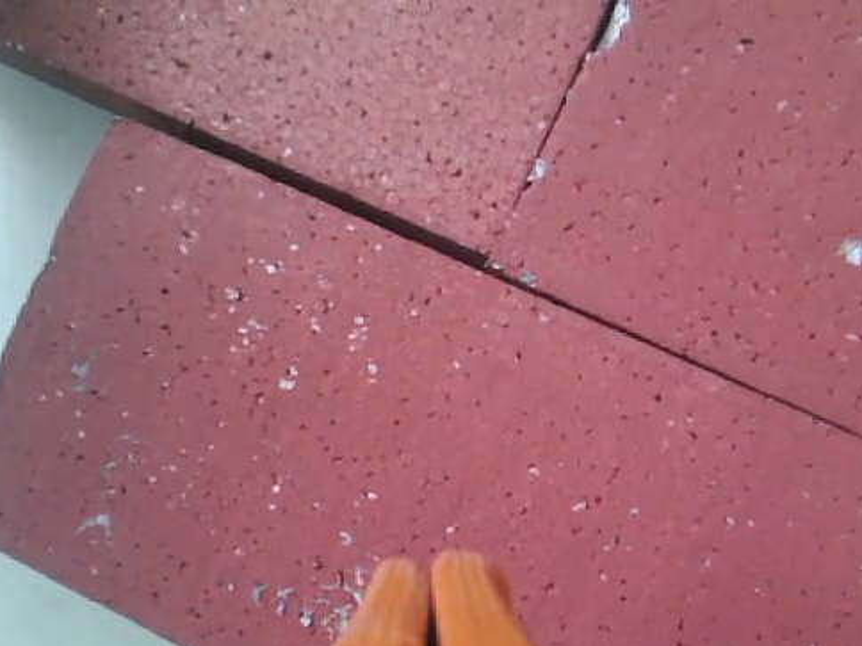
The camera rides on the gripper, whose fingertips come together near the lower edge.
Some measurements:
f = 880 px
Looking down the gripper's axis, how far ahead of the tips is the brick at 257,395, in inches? about 4.4in
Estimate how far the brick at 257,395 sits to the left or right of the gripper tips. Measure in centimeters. 4.5cm left
